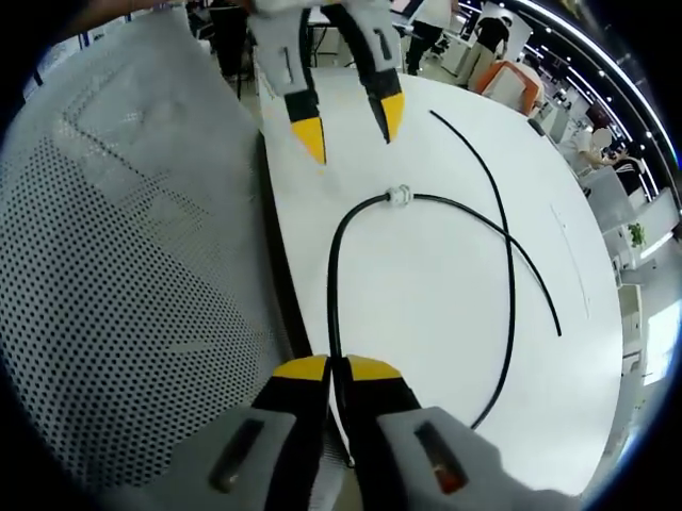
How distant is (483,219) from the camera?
262mm

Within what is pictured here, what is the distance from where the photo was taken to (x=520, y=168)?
0.36 metres

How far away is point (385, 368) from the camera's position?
90 millimetres

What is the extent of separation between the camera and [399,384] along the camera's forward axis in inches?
2.97

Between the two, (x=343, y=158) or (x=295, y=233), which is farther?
(x=343, y=158)

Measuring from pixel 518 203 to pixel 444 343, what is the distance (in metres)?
0.30

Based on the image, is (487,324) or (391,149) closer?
(487,324)

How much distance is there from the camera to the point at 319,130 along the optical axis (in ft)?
0.49

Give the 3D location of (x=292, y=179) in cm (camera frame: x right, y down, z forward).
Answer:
(-5.5, -8.7, 23.6)

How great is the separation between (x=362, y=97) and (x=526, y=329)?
17.94 inches

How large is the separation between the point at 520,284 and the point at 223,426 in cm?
34.4

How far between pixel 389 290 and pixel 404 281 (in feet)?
0.06

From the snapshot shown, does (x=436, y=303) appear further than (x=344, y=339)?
Yes

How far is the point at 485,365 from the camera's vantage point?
7.57 inches

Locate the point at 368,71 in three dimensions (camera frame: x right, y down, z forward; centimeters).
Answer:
(1.9, -13.3, 12.0)

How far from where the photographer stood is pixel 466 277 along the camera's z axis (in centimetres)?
22.7

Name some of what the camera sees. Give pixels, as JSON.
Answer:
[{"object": "cable", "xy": [333, 277]}]

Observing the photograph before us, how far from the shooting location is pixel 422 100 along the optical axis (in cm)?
36.9
